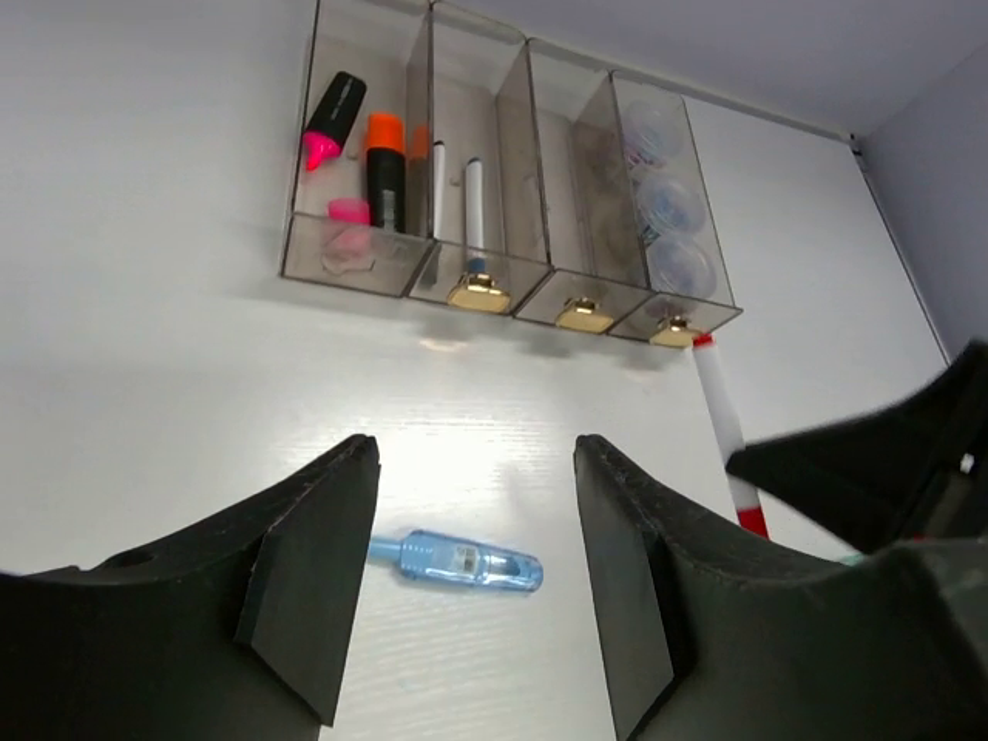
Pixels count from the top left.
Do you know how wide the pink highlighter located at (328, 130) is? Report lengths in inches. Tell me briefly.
1.0 in wide.
